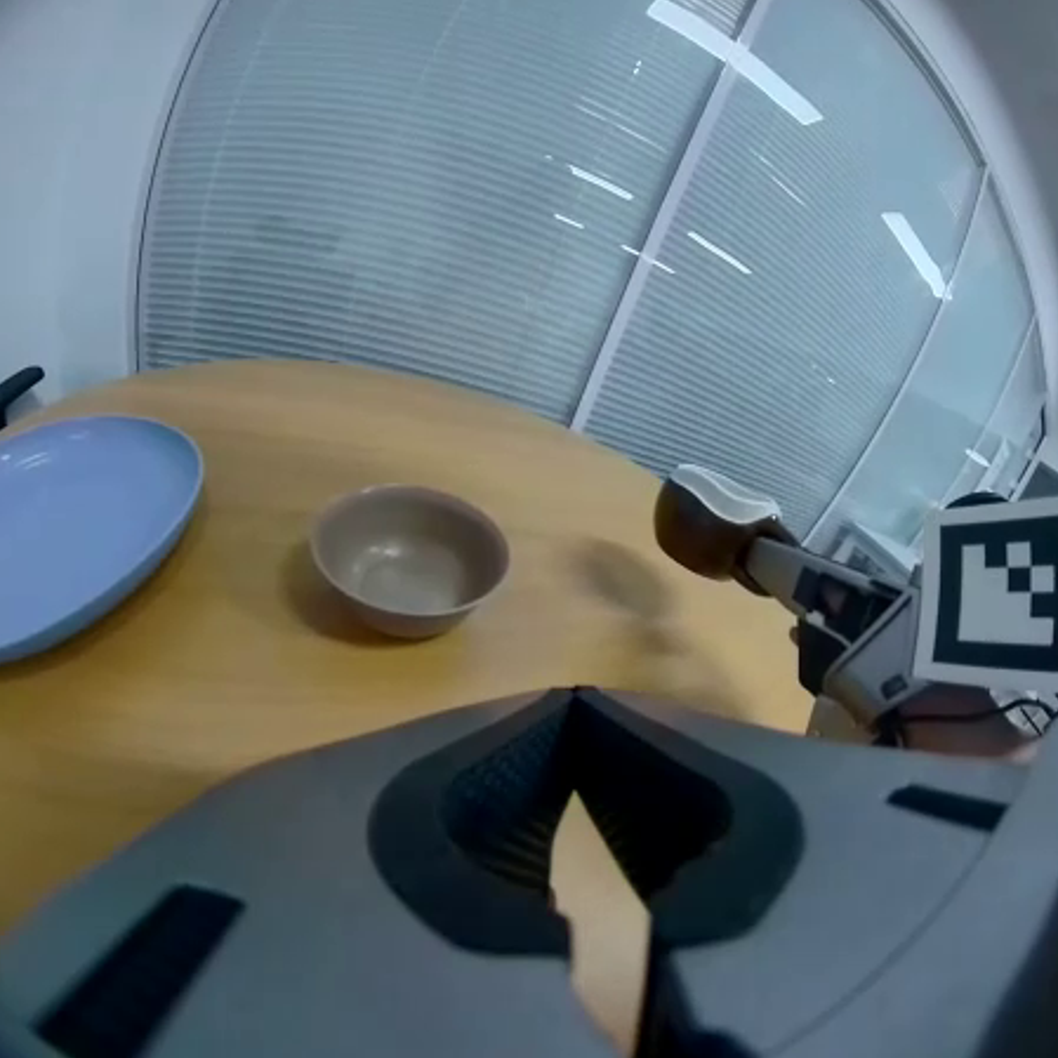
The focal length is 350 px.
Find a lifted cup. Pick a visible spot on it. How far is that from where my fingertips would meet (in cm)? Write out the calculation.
Where the fingertips would meet: at (593, 684), depth ≈ 11.0 cm
Lifted cup: at (708, 517), depth ≈ 23.9 cm
Forward = object depth - fingertip depth = 23.9 - 11.0 = 12.9 cm
Right of the fingertips ≈ 8.9 cm
Down from the fingertips ≈ -5.6 cm
Distance = √(forward² + right² + down²) = √(12.9² + 8.9² + (-5.6)²) = 16.6 cm
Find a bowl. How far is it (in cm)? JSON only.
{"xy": [411, 559], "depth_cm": 23.2}
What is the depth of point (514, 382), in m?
0.730
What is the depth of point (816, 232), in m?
0.626
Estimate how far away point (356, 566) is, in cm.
20.8
